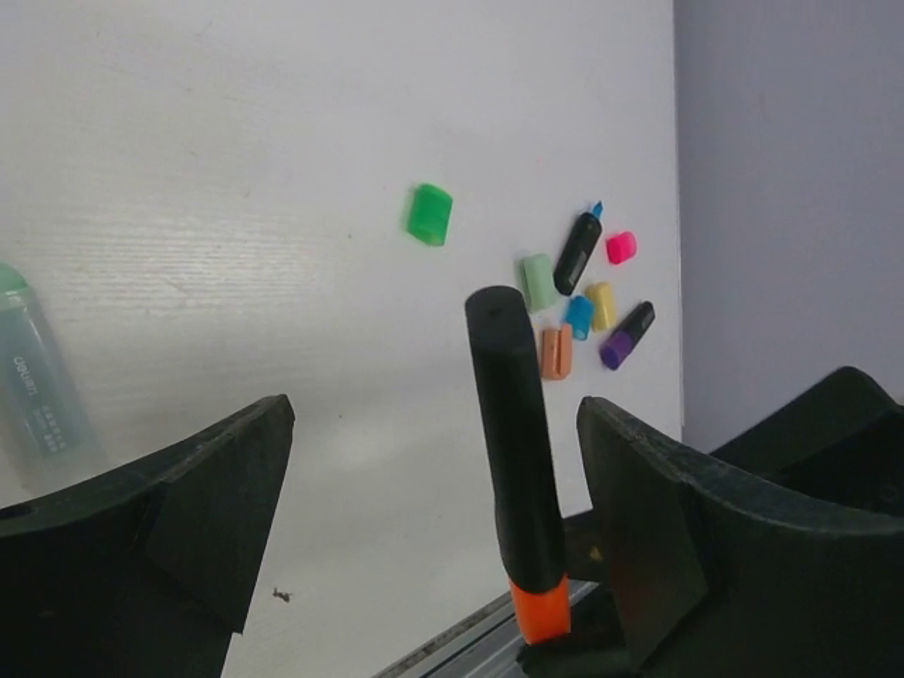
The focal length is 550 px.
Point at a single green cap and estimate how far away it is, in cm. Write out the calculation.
Location: (428, 213)
Edge pixels: (424, 241), (435, 187)
Span in the image = √((435 − 424)² + (241 − 187)²) = 55 px
Real span ≈ 3.3 cm
Distance = focal length × real span ÷ span in the image = 550 × 3.3 ÷ 55 = 33.0 cm
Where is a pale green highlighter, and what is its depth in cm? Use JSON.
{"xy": [36, 375], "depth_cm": 19.7}
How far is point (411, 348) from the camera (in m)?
0.339
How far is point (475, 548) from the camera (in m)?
0.386
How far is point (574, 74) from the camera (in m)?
0.473
